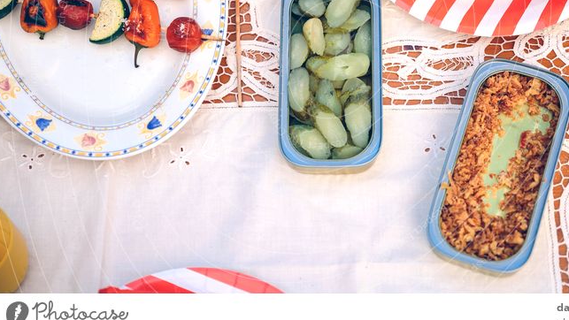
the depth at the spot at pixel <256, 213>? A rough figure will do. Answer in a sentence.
I'd estimate 89 centimeters.
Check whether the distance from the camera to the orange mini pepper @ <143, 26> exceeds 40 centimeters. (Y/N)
Y
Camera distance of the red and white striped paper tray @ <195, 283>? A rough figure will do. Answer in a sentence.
It's about 84 centimeters away.
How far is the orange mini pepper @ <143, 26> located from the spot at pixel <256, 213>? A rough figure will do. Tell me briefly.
Just about 19 centimeters.
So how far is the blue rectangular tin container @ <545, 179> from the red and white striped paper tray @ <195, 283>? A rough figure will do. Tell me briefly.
Roughly 29 centimeters.
